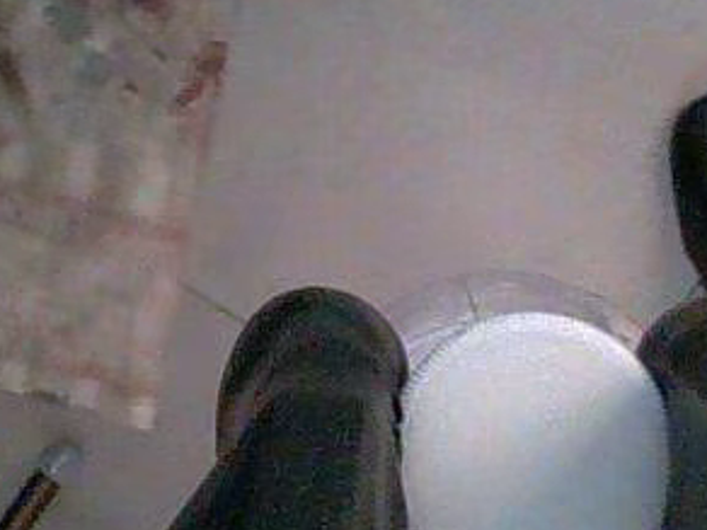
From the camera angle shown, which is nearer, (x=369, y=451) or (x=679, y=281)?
(x=369, y=451)

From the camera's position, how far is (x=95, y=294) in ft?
2.23

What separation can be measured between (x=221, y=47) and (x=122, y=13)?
6.6 cm

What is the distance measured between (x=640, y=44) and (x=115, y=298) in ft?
1.24

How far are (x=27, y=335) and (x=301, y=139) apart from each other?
24.6 cm

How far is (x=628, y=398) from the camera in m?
0.09

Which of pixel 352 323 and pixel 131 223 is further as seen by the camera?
pixel 131 223

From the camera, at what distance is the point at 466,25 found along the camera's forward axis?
22.70 inches

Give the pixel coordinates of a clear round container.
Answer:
[533, 434]

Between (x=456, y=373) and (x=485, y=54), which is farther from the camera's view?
(x=485, y=54)

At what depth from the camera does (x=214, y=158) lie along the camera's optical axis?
63.5cm

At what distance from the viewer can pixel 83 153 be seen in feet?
2.15

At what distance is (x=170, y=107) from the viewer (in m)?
0.63

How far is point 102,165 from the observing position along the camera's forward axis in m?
0.66

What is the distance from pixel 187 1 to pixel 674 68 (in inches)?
11.60

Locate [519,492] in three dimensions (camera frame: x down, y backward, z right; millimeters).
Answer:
(21, -88, 15)

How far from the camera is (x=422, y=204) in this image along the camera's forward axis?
0.61m

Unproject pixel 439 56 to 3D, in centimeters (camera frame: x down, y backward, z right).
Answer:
(-12.4, -58.4, 5.3)
